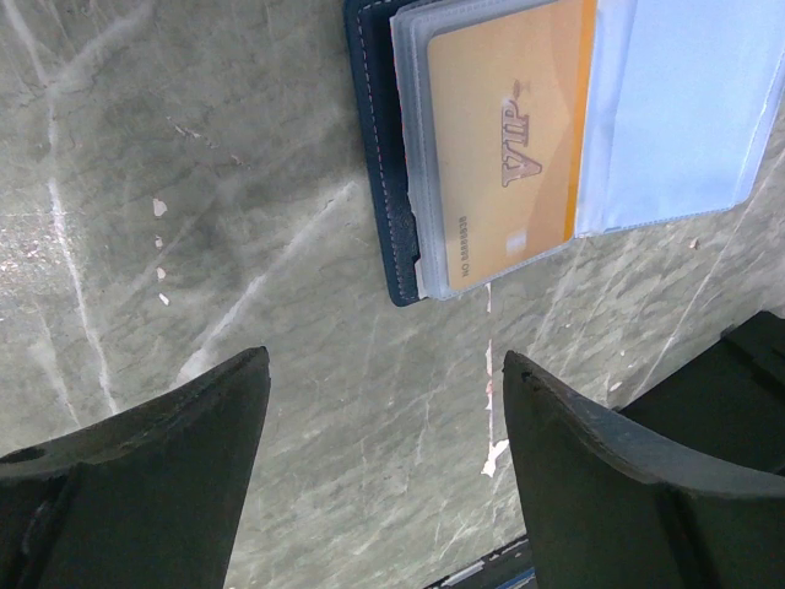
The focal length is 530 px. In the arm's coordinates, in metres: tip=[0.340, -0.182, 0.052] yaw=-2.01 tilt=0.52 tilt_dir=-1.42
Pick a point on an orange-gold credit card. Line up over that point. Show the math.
Orange-gold credit card: pixel (509, 64)
Going straight down, the gripper lands at: (335, 284)
Gap right in the picture: about 0.049 m
Gap up in the picture: about 0.069 m
Picture right, in the arm's axes = (cos(yaw), sin(yaw)) = (cos(-2.01), sin(-2.01)) = (-0.425, -0.905)
Picture up, in the arm's axes = (-sin(yaw), cos(yaw)) = (0.905, -0.425)
Move = gap right * picture right + gap up * picture up = 0.049 * (-0.425, -0.905) + 0.069 * (0.905, -0.425) = (0.042, -0.074) m
Target = tip + move = (0.340, -0.182) + (0.042, -0.074) = (0.382, -0.256) m
Length of the move = sqrt(0.042^2 + (-0.074)^2) = 0.085 m
Already lined up (within 0.02 m)? 0.085 >= 0.02, so no
